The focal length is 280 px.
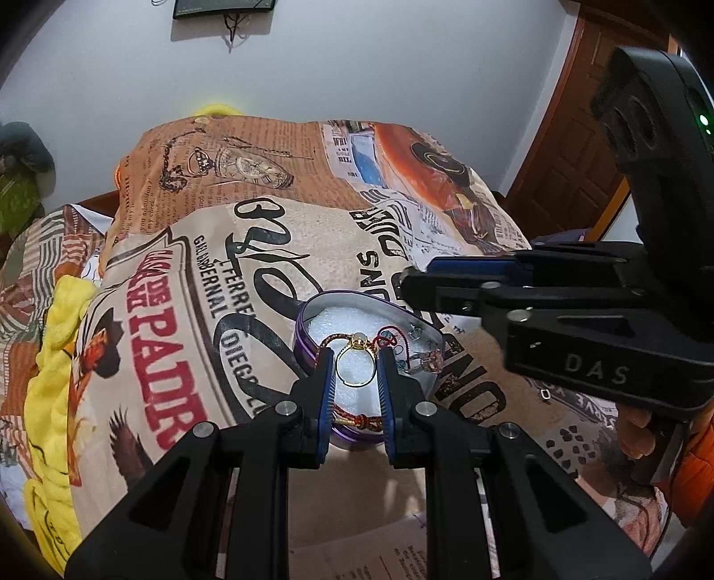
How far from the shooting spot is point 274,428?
69 millimetres

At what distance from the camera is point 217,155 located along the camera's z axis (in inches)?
13.91

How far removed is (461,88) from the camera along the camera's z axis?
120.0cm

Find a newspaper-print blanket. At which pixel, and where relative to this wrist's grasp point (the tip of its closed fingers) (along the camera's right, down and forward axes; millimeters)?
(188, 286), offset (-126, -36, 47)

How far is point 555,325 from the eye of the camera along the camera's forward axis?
0.203 feet

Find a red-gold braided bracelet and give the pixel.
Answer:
[357, 422]

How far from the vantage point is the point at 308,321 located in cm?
18.0

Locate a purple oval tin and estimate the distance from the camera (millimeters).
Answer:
(308,353), 160 millimeters

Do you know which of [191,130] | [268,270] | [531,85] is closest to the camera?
[268,270]

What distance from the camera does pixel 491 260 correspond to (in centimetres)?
12.9

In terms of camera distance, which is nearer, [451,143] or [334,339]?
[334,339]

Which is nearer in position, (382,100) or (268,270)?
(268,270)

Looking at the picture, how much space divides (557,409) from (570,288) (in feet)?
0.505

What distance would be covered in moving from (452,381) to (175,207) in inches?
14.19

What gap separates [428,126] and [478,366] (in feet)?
5.156

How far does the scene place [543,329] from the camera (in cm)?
6.2

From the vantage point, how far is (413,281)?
5.10 inches

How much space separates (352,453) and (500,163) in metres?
2.274

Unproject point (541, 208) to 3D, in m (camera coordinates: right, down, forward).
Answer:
(1.373, -0.595, 1.660)

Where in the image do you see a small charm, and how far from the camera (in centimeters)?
(424,364), 16.8 centimeters

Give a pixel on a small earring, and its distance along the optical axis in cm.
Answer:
(545, 393), 17.3 cm

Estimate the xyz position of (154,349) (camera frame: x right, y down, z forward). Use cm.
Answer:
(-13.0, 4.0, 13.7)

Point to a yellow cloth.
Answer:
[54, 357]
